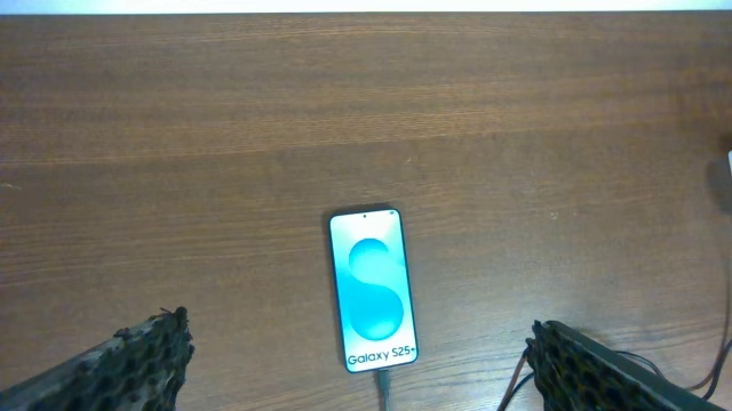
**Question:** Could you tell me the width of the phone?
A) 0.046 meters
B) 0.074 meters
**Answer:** B

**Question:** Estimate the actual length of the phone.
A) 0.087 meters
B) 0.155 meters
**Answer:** B

